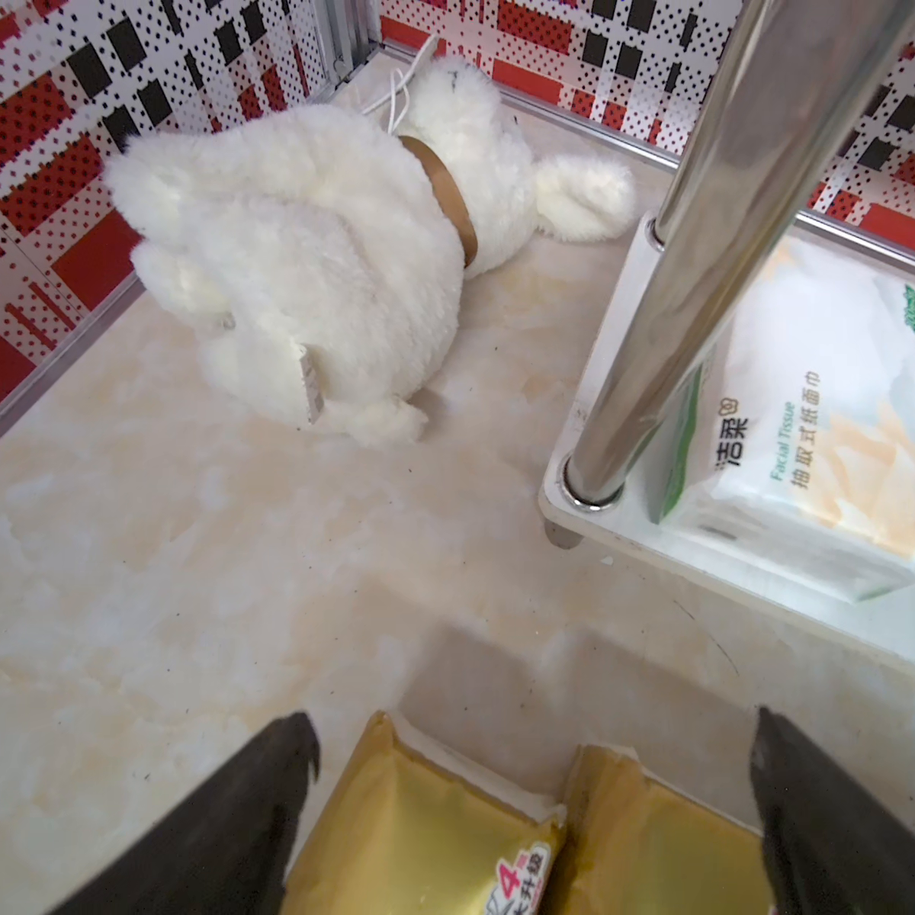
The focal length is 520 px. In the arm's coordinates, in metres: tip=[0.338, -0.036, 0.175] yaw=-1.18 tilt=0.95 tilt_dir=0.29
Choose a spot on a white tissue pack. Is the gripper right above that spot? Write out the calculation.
White tissue pack: at (800, 487)
Where the gripper would land: (476, 739)
Gap right in the picture ~ 0.104 m
Gap up in the picture ~ 0.073 m
Picture right, in the arm's axes = (cos(yaw), sin(yaw)) = (cos(-1.18), sin(-1.18)) = (0.381, -0.925)
Picture up, in the arm's axes = (-sin(yaw), cos(yaw)) = (0.925, 0.381)
Move = gap right * picture right + gap up * picture up = 0.104 * (0.381, -0.925) + 0.073 * (0.925, 0.381) = (0.107, -0.068) m
New position = tip + move = (0.338, -0.036) + (0.107, -0.068) = (0.445, -0.104) m
Length of the move = sqrt(0.107**2 + (-0.068)**2) = 0.127 m
Lined up (within 0.02 m)? 0.127 >= 0.02, so no
